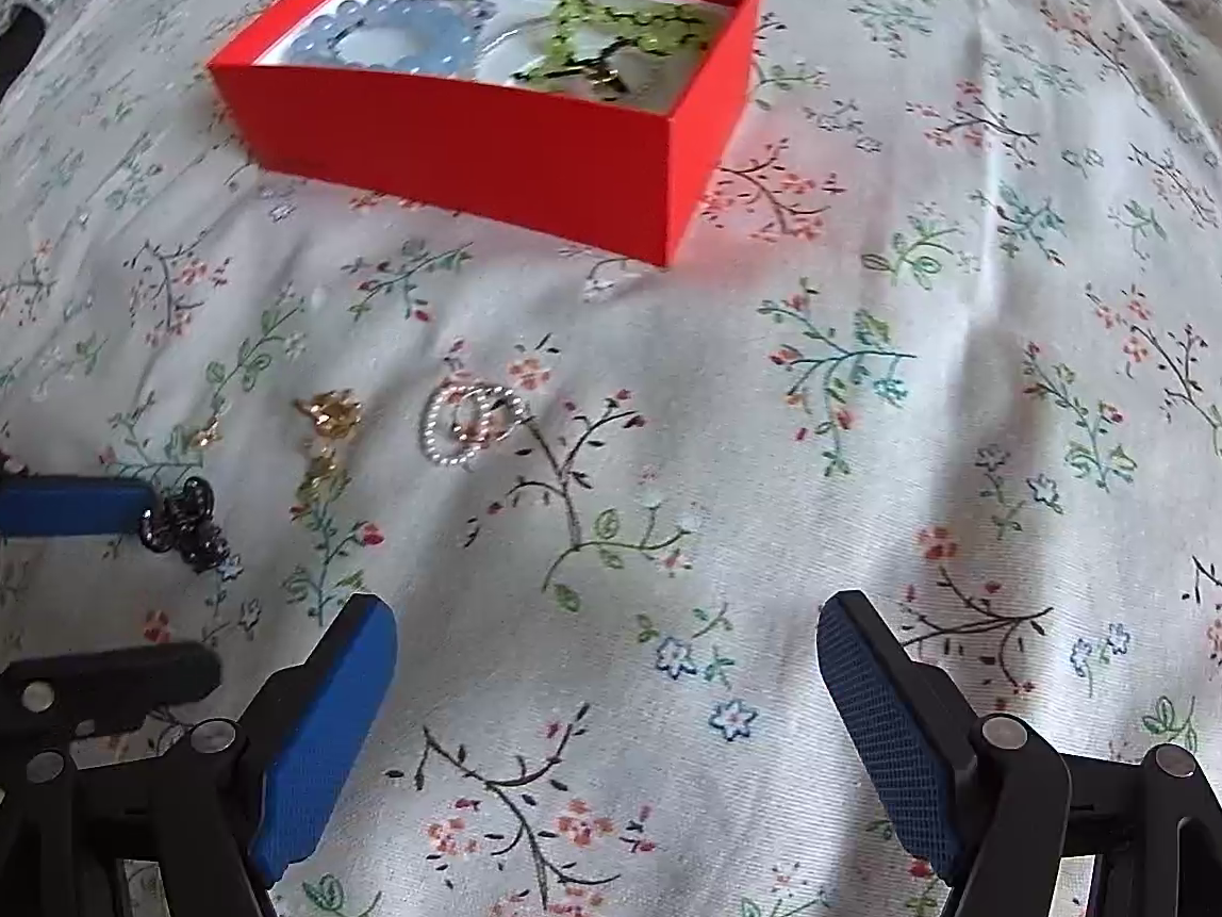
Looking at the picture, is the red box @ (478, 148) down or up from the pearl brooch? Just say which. Up.
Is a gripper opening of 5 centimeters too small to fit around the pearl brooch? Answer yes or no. No.
